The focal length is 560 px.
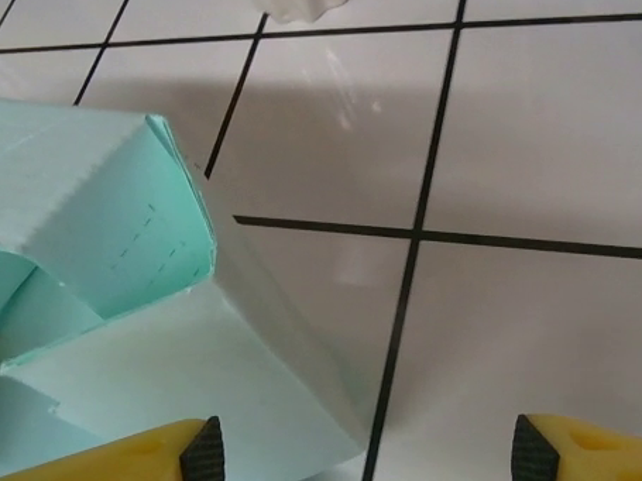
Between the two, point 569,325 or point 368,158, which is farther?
point 368,158

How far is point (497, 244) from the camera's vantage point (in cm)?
19.0

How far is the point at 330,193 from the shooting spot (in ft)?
0.733

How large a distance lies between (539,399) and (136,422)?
0.379 feet

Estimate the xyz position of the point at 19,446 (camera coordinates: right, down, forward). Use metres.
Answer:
(-0.119, 0.081, 0.225)

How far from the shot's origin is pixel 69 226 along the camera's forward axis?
0.345 feet

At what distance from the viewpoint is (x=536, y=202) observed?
7.53 inches

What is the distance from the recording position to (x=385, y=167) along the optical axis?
22.0cm

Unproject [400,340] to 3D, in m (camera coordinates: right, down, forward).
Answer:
(0.027, 0.034, 0.188)

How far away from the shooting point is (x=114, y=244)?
0.113 m

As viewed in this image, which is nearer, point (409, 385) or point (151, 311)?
point (151, 311)

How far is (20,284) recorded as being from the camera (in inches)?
10.13

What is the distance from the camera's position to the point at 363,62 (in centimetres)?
24.6

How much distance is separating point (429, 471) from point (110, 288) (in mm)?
111

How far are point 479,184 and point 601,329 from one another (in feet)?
0.218

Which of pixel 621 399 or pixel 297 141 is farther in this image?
pixel 297 141

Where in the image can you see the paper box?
(103, 229)

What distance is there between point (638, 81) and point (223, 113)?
0.175m
